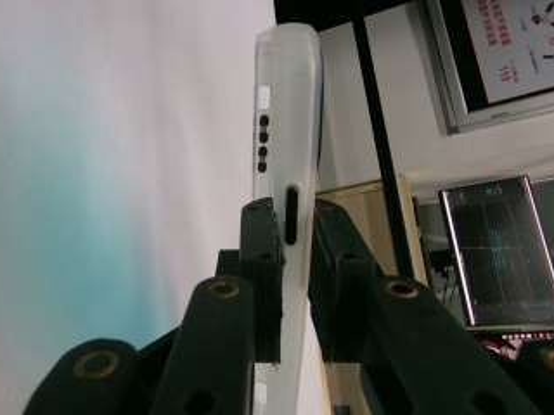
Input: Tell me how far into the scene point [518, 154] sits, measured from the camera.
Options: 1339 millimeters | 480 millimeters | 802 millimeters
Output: 1339 millimeters
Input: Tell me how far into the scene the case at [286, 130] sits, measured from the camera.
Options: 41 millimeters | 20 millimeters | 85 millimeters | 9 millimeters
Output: 85 millimeters
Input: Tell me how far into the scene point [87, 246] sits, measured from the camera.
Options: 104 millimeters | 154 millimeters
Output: 154 millimeters
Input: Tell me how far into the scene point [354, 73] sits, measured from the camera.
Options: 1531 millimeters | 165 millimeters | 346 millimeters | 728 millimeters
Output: 1531 millimeters
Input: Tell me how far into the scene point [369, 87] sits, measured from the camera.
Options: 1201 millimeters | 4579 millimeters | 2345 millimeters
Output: 1201 millimeters
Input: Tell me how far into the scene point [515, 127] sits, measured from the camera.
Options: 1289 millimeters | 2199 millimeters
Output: 1289 millimeters
